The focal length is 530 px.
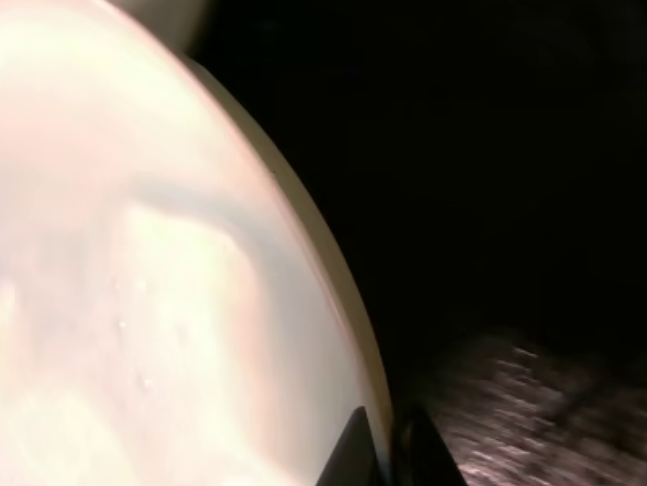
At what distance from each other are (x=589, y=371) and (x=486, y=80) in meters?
0.084

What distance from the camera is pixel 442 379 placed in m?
0.149

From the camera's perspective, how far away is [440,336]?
0.492 feet

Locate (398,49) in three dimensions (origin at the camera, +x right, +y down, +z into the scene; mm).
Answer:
(22, -56, 154)

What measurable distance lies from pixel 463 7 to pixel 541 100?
3.5 cm

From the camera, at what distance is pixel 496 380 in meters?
0.143

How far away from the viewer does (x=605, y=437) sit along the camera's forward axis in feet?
0.433

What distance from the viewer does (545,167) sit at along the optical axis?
139 millimetres

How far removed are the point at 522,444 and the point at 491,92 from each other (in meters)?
0.098

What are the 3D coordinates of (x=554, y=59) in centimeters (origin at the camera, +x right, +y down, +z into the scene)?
(6.2, -4.9, 13.6)

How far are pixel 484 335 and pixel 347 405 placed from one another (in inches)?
2.28

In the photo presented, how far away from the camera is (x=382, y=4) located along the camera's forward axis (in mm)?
156

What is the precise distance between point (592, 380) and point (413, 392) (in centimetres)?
4.9

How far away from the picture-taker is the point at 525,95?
0.140 m

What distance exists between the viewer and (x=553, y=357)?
5.44 inches

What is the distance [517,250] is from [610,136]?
0.038 m

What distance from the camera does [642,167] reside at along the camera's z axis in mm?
129

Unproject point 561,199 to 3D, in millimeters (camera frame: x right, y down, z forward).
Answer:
(65, -12, 138)
